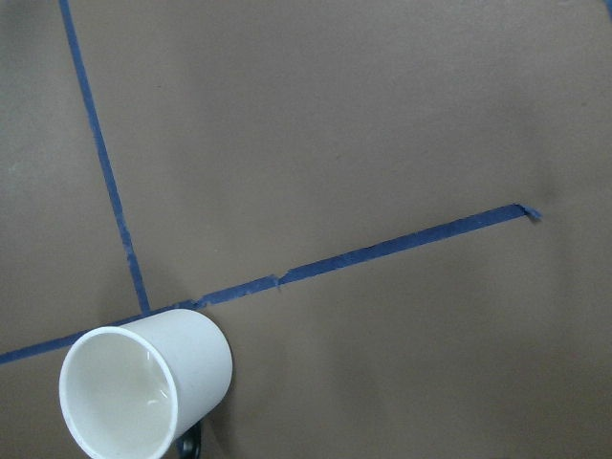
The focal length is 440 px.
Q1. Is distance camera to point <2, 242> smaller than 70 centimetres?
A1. Yes.

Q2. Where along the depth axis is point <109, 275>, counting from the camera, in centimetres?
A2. 39.5 centimetres.

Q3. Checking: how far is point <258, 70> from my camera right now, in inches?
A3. 13.6 inches.

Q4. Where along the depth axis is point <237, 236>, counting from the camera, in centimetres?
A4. 35.5 centimetres.

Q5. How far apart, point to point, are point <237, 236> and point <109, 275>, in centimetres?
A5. 13.2 centimetres.

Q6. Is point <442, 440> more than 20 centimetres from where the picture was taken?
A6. Yes.

